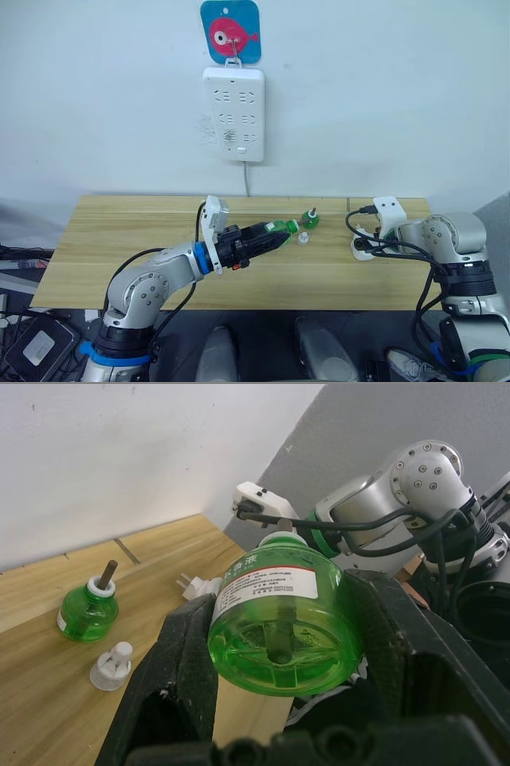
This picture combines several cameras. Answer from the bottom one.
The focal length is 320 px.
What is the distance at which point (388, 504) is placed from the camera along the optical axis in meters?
0.27

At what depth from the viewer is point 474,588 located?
0.28 m

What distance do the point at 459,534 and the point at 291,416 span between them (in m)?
0.34

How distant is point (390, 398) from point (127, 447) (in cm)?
43.2

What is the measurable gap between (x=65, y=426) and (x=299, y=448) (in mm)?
422

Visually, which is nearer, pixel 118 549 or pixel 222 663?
pixel 222 663

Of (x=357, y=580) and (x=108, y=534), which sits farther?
(x=108, y=534)

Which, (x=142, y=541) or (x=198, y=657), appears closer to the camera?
(x=198, y=657)

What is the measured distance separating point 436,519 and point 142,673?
0.886ft

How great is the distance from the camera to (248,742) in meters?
0.06

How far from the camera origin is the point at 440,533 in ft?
0.86

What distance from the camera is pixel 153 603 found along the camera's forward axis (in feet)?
0.97

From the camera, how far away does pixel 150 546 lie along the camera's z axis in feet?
1.16

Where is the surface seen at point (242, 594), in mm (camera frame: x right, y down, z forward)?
(-4, 6, 86)

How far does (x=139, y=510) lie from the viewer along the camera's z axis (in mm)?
337

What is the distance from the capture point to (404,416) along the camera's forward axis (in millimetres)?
488

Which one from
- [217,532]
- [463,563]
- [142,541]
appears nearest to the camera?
[463,563]

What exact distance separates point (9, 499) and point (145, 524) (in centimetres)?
16.5

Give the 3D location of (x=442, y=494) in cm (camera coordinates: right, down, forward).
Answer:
(15.2, -6.3, 25.0)

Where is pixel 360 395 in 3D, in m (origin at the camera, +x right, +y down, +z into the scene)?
(0.171, -0.288, 0.503)

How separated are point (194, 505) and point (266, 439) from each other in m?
0.16

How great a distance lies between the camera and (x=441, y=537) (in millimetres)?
265

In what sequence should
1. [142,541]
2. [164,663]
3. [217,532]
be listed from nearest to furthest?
[164,663]
[142,541]
[217,532]
